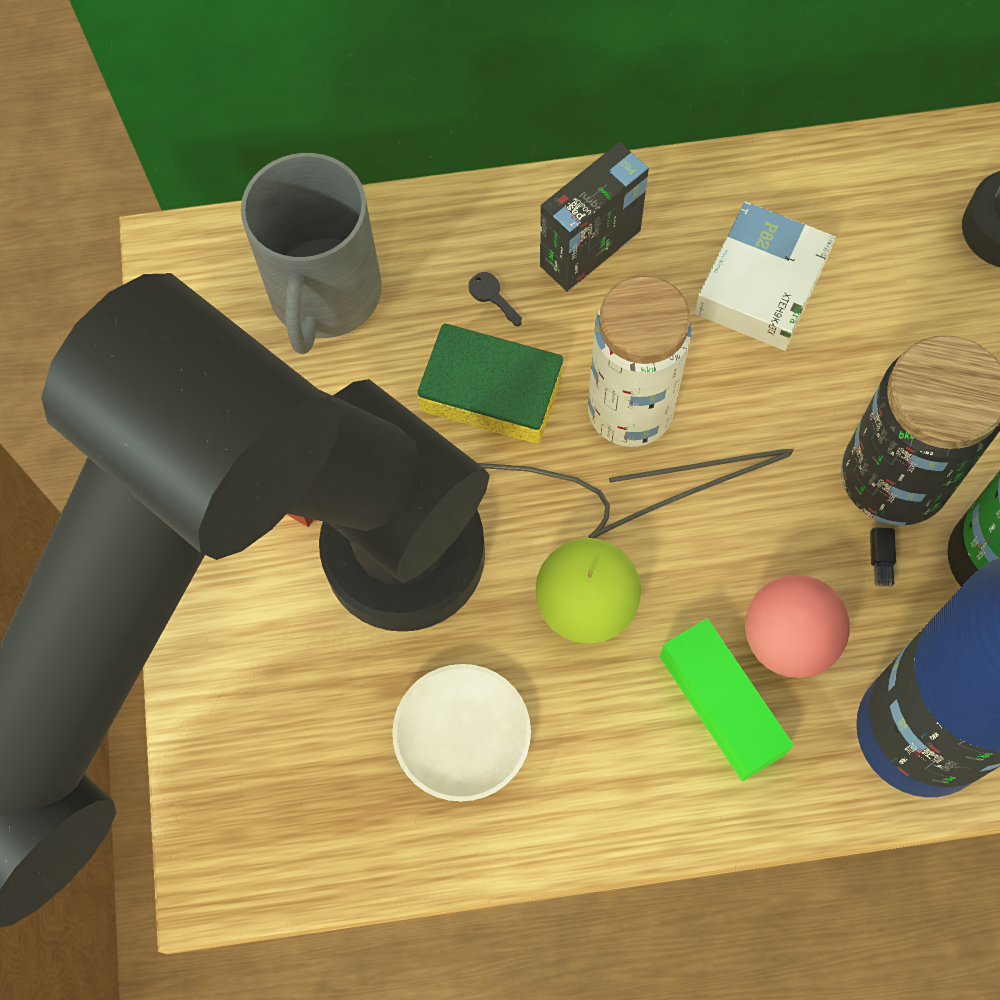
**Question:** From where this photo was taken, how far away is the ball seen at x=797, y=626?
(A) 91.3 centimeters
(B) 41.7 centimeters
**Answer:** A

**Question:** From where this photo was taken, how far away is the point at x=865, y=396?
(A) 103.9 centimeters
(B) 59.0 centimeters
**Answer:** A

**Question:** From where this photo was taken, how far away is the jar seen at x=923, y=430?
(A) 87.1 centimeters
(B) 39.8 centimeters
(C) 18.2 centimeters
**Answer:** A

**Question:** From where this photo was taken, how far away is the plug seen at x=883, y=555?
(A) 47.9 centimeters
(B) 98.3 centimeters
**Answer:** B

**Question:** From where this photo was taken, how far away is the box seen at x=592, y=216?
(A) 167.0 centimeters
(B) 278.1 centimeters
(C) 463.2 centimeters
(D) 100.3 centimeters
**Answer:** D

